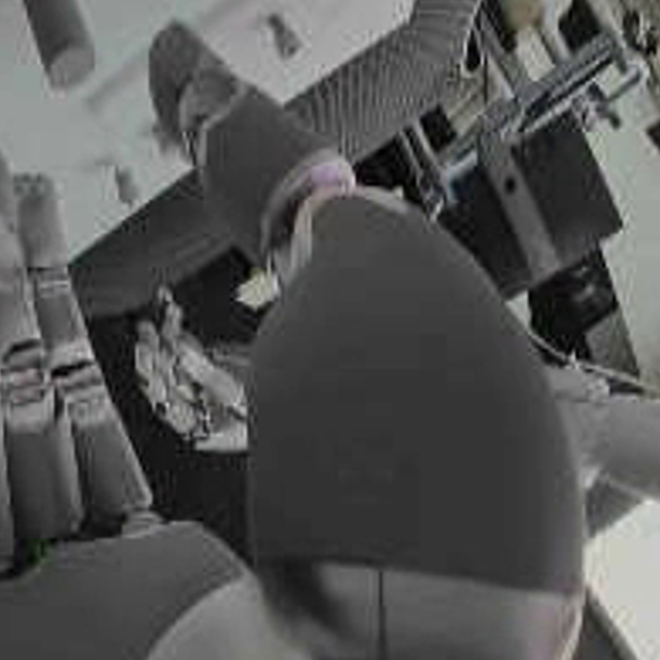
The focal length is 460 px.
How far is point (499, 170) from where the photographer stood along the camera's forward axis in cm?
133.2

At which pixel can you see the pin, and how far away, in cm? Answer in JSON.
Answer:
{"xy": [52, 15], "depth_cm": 9.7}

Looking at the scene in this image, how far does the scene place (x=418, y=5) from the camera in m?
0.360

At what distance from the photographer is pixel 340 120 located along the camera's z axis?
19.97 inches

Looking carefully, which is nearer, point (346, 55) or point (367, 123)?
point (346, 55)

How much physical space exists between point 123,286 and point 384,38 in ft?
1.388

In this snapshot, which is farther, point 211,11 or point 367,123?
point 367,123

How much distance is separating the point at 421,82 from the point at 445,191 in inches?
31.69

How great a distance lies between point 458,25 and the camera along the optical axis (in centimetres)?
47.1

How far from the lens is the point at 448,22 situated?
1.460 ft

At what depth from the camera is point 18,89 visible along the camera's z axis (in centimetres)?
15.3

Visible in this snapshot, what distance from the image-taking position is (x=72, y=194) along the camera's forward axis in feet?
0.876

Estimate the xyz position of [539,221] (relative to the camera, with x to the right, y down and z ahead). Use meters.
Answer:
(0.631, -0.233, 1.318)

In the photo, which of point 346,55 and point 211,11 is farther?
point 346,55

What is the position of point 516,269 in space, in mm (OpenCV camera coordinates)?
(584, -136, 1410)

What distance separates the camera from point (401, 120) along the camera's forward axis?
0.699 meters

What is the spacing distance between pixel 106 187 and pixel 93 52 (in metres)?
0.212

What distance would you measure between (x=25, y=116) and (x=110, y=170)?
0.346 ft
